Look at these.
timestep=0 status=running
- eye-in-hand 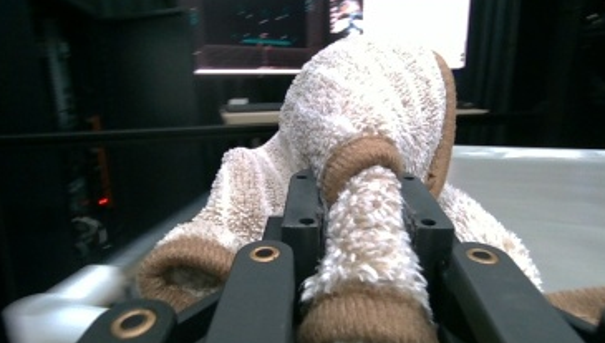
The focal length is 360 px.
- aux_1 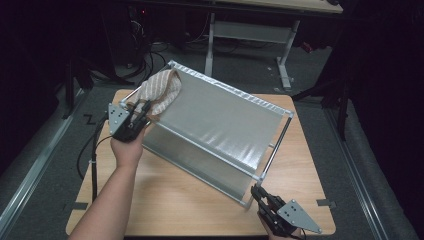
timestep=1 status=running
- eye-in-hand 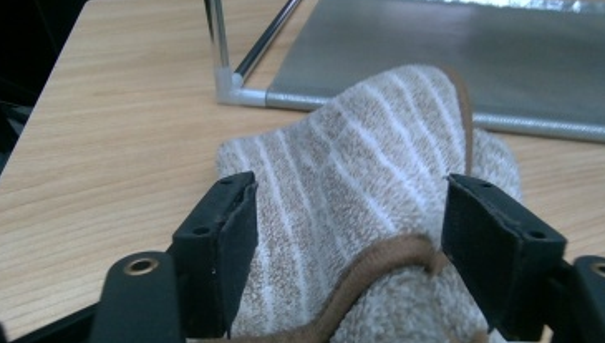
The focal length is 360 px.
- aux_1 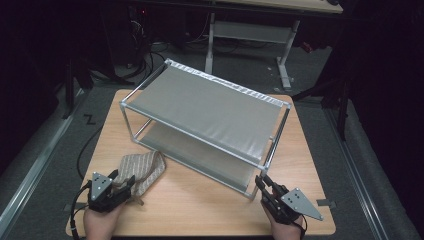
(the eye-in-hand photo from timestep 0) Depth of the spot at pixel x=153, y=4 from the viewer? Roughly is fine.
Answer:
1.7 metres
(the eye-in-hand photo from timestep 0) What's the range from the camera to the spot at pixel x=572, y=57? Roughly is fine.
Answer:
1.2 metres
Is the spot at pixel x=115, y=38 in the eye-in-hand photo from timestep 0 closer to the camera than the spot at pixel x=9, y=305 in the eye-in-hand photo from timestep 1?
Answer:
no
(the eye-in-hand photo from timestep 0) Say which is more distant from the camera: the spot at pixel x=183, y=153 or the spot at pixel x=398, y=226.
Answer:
the spot at pixel x=183, y=153
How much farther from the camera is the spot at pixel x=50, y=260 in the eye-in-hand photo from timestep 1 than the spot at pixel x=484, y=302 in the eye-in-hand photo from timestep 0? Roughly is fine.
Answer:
0.1 metres
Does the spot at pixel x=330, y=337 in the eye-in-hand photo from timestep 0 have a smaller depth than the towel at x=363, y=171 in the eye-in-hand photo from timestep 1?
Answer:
yes
